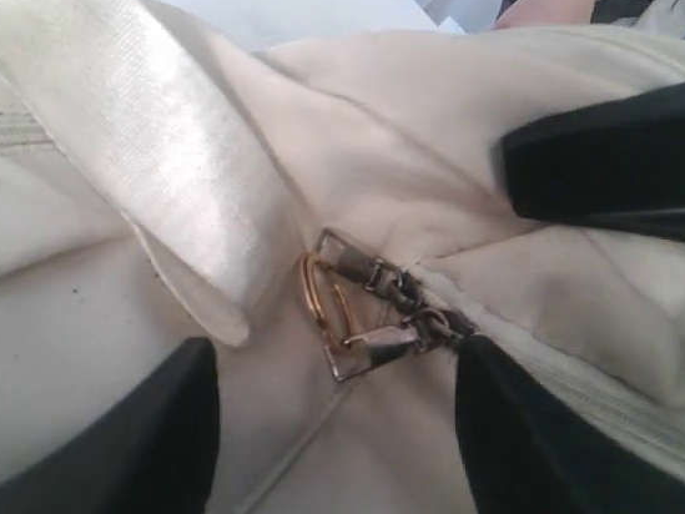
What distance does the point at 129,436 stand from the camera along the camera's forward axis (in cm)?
8.2

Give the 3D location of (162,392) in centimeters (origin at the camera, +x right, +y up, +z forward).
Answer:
(-2.7, -2.0, 9.4)

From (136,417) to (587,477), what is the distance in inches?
2.30

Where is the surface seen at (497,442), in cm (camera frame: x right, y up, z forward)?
(2.4, -2.8, 9.7)

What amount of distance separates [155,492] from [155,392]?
1.6 cm

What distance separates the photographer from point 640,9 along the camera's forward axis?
76.8cm

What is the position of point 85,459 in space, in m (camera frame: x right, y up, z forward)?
(-0.032, -0.025, 0.077)

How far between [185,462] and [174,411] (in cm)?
1.1

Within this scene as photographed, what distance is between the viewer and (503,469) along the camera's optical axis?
0.312 feet

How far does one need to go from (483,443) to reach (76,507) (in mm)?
64

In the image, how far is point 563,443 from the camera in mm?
82

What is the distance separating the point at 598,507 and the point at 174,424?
56mm

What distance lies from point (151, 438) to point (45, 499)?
0.052 feet

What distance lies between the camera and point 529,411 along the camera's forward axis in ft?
0.293

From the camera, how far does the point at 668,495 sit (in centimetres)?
7.0

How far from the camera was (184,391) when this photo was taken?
95mm

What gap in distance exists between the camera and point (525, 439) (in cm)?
8.5

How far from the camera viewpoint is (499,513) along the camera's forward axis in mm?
98
